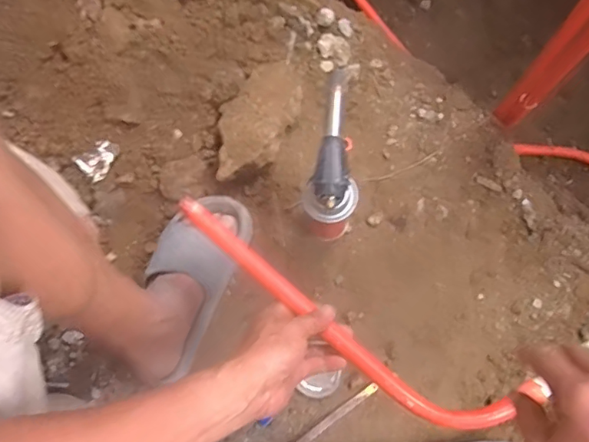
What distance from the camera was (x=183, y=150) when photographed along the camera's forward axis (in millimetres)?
751

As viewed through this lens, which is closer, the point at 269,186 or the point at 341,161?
the point at 341,161

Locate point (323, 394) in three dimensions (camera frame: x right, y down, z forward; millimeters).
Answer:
(42, 247, 717)

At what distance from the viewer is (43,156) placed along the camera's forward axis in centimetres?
69.3

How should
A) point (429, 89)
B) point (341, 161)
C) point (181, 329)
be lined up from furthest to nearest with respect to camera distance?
point (429, 89) > point (181, 329) > point (341, 161)

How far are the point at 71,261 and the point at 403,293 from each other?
1.588ft

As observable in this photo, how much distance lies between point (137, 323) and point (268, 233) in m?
0.26

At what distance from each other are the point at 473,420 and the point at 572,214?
47.4 cm

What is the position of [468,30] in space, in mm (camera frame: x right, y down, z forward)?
(379, -416, 1096)

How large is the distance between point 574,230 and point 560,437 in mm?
578

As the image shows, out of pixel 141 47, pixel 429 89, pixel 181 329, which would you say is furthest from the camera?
pixel 429 89

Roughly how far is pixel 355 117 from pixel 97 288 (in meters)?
0.48

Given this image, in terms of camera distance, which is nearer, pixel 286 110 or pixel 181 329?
pixel 181 329

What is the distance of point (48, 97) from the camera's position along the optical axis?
686mm

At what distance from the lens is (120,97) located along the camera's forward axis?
2.326 feet

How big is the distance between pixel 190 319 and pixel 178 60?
0.37m

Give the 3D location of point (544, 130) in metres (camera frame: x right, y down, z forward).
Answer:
(0.515, -0.187, 1.028)

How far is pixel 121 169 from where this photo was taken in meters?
0.73

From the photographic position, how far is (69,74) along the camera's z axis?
2.259 feet

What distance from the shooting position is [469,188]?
786mm

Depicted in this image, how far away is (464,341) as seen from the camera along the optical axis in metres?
0.75

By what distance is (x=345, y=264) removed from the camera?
29.99 inches

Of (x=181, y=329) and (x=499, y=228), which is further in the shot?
(x=499, y=228)
